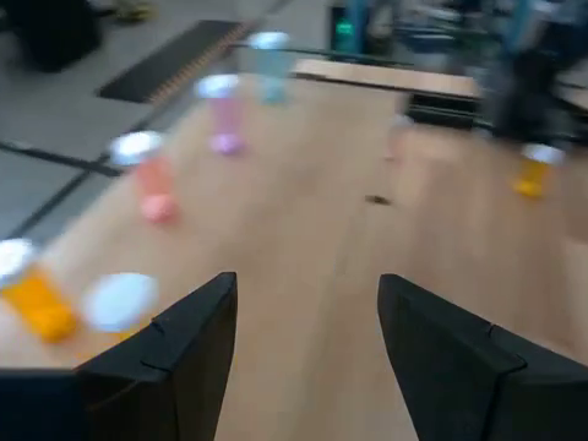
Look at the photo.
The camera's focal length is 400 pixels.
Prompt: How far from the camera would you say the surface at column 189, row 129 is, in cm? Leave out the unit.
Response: 37.2

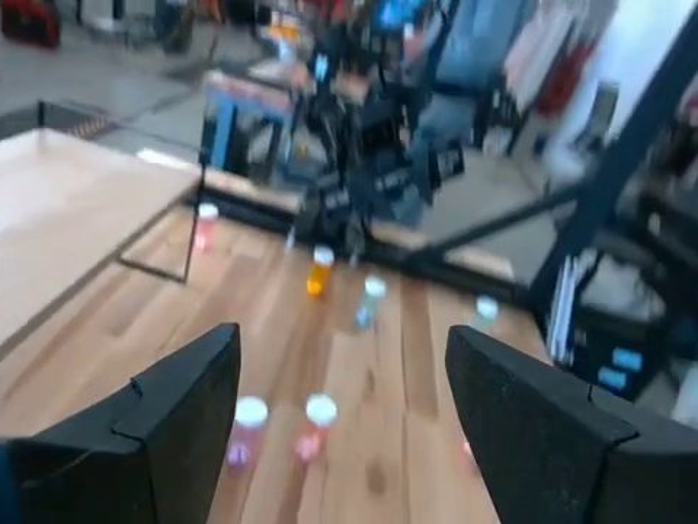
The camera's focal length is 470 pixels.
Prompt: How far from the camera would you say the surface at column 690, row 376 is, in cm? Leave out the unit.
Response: 236.3

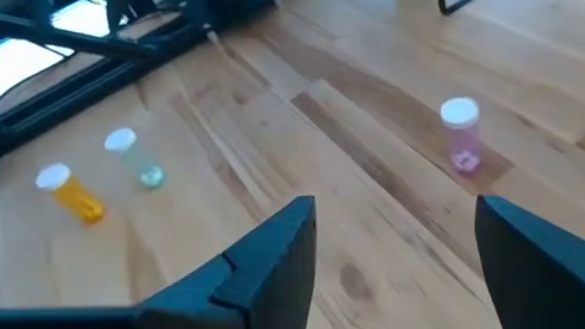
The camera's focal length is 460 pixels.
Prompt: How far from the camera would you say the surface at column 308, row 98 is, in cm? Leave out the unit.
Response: 48.4

